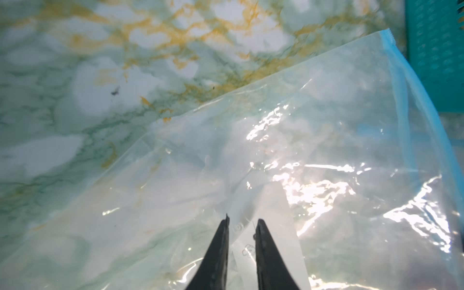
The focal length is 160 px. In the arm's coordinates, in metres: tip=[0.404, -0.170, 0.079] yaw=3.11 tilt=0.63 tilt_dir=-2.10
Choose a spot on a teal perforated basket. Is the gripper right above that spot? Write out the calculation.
Teal perforated basket: at (426, 19)
Spot straight below the gripper: (216, 197)
Error right in the picture ≈ 0.300 m
Error up in the picture ≈ 0.222 m
Picture right, in the arm's axes = (cos(yaw), sin(yaw)) = (cos(3.11), sin(3.11)) = (-1.000, 0.032)
Picture up, in the arm's axes = (-sin(yaw), cos(yaw)) = (-0.032, -1.000)
Move = error right * picture right + error up * picture up = 0.300 * (-1.000, 0.032) + 0.222 * (-0.032, -1.000) = (-0.307, -0.212) m
Goal = tip + move = (0.404, -0.170) + (-0.307, -0.212) = (0.097, -0.382) m
Distance to move = sqrt((-0.307)^2 + (-0.212)^2) = 0.373 m
Lined up (within 0.02 m)? 0.373 >= 0.02, so no
